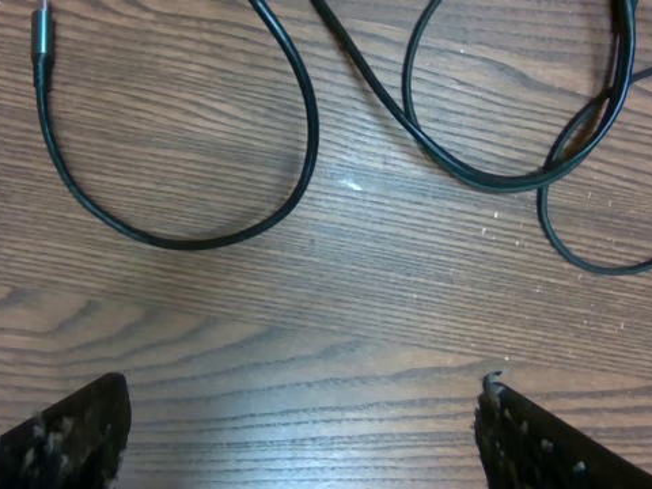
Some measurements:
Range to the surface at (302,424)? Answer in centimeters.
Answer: 24.0
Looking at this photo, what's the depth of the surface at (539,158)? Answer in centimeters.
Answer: 24.0
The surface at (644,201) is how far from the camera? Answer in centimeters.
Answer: 24.8
